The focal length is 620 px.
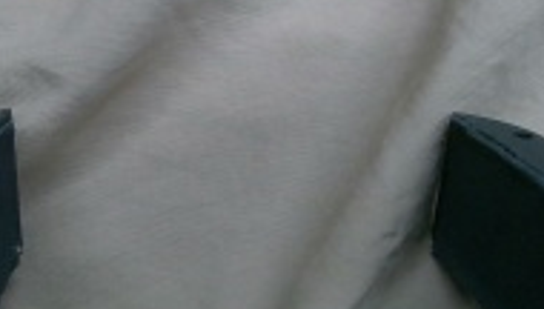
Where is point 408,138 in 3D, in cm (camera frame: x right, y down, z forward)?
(2.2, -0.3, 10.9)

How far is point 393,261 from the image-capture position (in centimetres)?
10.2

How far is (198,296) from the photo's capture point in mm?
94

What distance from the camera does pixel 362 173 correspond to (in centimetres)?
10.6

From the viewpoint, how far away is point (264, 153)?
10.4cm

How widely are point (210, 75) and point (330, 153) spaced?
25mm

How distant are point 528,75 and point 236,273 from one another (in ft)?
0.227

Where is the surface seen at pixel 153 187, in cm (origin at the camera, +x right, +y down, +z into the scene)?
(-1.9, 0.5, 9.7)

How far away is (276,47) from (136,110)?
2.9 centimetres

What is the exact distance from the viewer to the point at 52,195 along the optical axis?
0.094 meters

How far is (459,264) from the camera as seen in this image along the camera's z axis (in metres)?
0.099

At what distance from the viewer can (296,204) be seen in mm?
102

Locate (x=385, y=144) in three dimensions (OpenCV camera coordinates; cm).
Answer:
(1.8, -0.2, 10.8)

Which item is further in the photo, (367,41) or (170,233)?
(367,41)

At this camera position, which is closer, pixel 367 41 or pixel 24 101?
pixel 24 101

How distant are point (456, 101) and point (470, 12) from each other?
0.070 feet

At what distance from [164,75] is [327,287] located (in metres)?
0.044

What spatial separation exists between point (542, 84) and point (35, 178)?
9.5 centimetres

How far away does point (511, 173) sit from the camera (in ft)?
0.290

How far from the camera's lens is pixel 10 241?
86 millimetres

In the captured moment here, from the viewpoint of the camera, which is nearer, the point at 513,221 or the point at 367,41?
the point at 513,221
